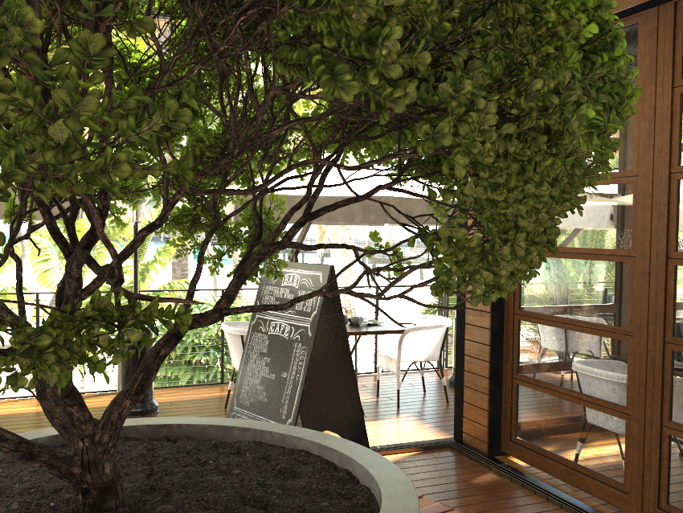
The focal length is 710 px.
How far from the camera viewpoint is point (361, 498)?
2.18 meters

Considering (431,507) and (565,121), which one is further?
(431,507)

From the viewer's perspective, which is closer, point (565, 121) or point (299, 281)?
point (565, 121)

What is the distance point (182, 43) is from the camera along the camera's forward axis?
104 inches

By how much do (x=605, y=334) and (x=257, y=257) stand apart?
113 inches

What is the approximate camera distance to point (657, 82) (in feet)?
12.7

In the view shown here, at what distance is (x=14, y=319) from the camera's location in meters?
2.13

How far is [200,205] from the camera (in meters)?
3.07

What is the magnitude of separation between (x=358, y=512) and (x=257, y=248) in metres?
1.19

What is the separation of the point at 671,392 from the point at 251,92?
3.24m

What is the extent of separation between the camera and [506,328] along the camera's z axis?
5.10 m

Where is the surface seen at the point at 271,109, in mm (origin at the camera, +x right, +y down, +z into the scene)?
(-262, -552, 2681)

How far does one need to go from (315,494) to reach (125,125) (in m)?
1.62

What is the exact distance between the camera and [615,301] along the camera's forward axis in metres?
4.18

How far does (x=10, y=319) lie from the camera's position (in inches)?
39.2

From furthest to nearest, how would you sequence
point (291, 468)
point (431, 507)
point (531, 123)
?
point (431, 507), point (291, 468), point (531, 123)

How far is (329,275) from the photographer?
14.6ft

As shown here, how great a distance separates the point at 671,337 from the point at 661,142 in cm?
104

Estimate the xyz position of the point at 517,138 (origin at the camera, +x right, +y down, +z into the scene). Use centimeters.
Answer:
(26, -17, 104)

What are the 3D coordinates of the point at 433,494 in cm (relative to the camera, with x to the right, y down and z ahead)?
(56, 146, 437)

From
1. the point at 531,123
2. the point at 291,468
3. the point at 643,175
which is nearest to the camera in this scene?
the point at 531,123

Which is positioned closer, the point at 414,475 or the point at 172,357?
the point at 414,475

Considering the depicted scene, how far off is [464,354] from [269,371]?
1.56 m
